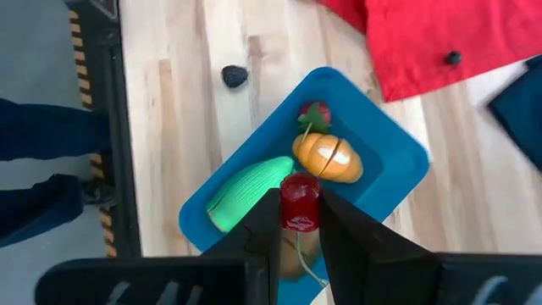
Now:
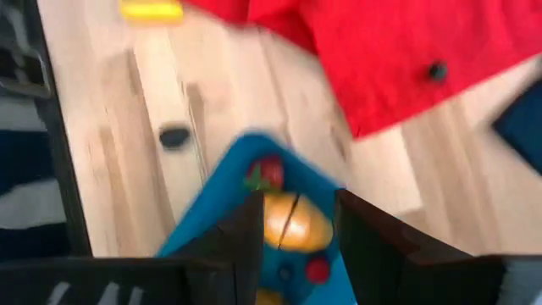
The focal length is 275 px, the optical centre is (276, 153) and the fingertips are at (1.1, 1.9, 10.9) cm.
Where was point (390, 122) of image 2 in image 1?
[414, 93]
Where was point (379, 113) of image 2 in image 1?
[406, 84]
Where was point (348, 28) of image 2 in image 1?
[391, 12]
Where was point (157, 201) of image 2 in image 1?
[207, 137]
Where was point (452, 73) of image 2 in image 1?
[463, 62]
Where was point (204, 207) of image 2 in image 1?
[257, 140]
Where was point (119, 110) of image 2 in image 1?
[181, 48]
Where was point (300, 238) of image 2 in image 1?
[339, 169]
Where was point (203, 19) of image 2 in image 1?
out of view
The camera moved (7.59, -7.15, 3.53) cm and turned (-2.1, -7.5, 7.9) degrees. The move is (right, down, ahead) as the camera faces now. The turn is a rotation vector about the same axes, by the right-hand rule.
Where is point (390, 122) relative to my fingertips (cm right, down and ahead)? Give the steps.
Same point in image 1: (414, 93)
Lens distortion: small
Without the rotation = (414, 93) rotated by (2.1, 7.5, -7.9) degrees = (453, 54)
Shift in y = 54 - 122 = -68 px
Pixels from centre = 54 - 153 = -99 px
Depth = (focal length * move down - pixels from centre * move ahead) / shift = (275 * (-7.15) - (-99) * 3.53) / (-68) = (-1966.25 - (-349.47)) / (-68) = -1616.78 / (-68) = 23.8 cm
Right of the camera = (x - centre x) * depth / focal length = (390 - 276) * 23.8 / 275 = 9.9 cm
Down from the camera = (y - centre y) * depth / focal length = (122 - 153) * 23.8 / 275 = -2.7 cm
From the fingertips = (right, down, depth) - fingertips = (9.9, -2.7, 23.8) - (1.1, 1.9, 10.9) = (8.8, -4.6, 12.9) cm
Between the fingers? no
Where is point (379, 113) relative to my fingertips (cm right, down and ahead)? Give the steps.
Same point in image 1: (406, 84)
Lens distortion: small
Without the rotation = (406, 84) rotated by (2.1, 7.5, -7.9) degrees = (442, 46)
Shift in y = 46 - 113 = -67 px
Pixels from centre = 46 - 153 = -107 px
Depth = (focal length * move down - pixels from centre * move ahead) / shift = (275 * (-7.15) - (-107) * 3.53) / (-67) = (-1966.25 - (-377.71)) / (-67) = -1588.54 / (-67) = 23.7 cm
Right of the camera = (x - centre x) * depth / focal length = (379 - 276) * 23.7 / 275 = 8.9 cm
Down from the camera = (y - centre y) * depth / focal length = (113 - 153) * 23.7 / 275 = -3.4 cm
From the fingertips = (right, down, depth) - fingertips = (8.9, -3.4, 23.7) - (1.1, 1.9, 10.9) = (7.8, -5.3, 12.8) cm
Between the fingers? no
